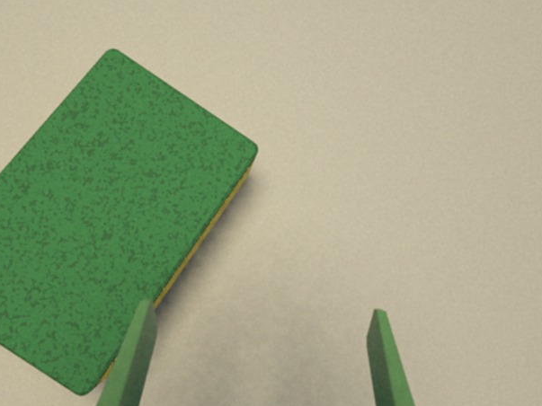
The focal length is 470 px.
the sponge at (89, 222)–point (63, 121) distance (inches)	1.4
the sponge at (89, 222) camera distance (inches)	5.8
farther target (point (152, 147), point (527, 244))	point (527, 244)
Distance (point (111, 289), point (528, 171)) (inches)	7.3
